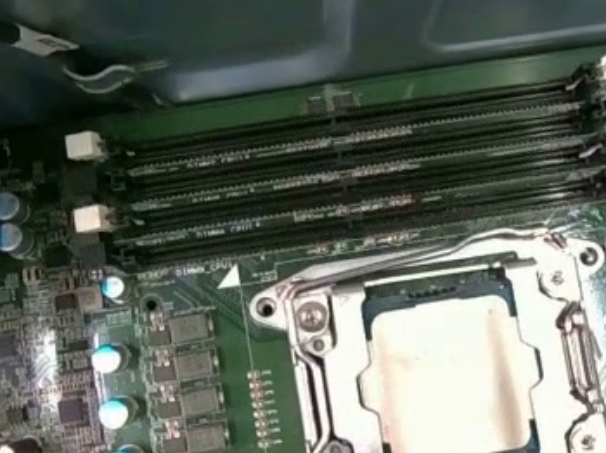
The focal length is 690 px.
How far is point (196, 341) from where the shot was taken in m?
0.191

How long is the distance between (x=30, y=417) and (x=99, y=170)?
0.236 feet

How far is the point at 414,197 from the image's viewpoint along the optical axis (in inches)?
7.86

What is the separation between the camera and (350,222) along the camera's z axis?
0.196 meters

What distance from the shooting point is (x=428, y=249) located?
0.194 meters

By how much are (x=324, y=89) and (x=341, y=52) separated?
0.047 feet

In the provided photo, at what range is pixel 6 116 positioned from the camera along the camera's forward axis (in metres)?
0.198

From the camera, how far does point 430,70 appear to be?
0.207 m

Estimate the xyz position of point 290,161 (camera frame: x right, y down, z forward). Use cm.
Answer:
(-0.4, -1.8, 20.0)

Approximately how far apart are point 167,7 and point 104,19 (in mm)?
15

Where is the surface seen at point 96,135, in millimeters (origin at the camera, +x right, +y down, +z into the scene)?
(-55, -24, 189)

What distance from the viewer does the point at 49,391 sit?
0.630 feet

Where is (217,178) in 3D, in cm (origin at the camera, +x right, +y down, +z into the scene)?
(-2.4, -1.3, 19.9)

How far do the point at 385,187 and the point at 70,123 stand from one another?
94 mm

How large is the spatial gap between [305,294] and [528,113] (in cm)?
8.4

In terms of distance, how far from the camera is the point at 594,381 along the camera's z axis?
18.5 cm

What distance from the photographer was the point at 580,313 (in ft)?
0.616

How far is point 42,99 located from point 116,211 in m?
0.037
